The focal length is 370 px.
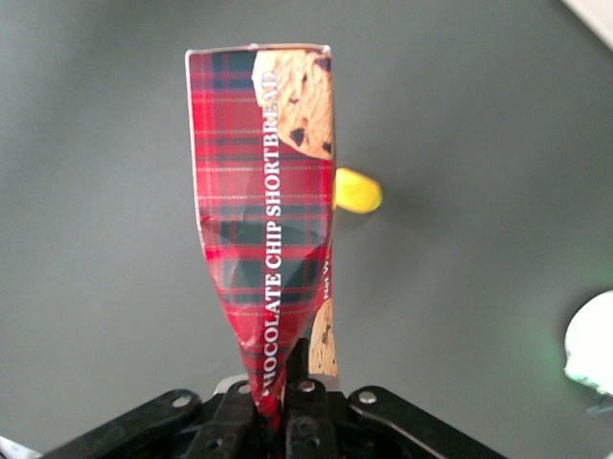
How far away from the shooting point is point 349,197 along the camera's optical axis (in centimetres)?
51.2

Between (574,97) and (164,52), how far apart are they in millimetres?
588

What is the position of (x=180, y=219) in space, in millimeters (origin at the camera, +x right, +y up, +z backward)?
(-184, 22, -530)

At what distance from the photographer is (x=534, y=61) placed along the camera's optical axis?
533mm

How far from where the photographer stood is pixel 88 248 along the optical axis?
1.728 feet

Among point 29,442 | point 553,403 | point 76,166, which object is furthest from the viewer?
point 553,403

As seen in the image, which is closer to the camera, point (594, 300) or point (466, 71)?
point (466, 71)

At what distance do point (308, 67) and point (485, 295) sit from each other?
58.9cm

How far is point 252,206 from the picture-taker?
107mm

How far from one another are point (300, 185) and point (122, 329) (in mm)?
550

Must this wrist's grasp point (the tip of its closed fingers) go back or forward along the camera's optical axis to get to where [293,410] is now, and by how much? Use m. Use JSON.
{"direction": "back", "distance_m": 0.060}

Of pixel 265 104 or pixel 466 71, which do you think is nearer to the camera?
pixel 265 104

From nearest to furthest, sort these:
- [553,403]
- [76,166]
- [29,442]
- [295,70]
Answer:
[295,70], [76,166], [29,442], [553,403]

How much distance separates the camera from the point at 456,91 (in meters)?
0.531

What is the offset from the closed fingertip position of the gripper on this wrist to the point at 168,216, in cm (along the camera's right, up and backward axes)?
(-18.9, 7.8, -36.5)

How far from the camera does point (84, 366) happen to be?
1.837 ft

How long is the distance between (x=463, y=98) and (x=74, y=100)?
0.536 m

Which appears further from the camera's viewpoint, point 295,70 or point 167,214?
point 167,214

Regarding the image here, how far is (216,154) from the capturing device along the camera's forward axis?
106 millimetres

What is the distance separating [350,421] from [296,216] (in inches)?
2.43

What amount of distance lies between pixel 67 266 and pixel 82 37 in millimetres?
309

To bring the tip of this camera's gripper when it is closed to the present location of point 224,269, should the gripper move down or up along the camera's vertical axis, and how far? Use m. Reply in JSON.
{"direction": "up", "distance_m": 0.042}

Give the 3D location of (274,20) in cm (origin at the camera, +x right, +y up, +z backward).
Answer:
(-4.7, 28.6, -49.2)

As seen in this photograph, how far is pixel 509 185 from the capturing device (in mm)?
565

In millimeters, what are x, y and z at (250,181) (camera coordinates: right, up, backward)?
(-17, 15, -106)

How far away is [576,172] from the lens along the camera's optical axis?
1.871 feet

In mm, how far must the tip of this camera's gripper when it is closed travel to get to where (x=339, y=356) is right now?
456
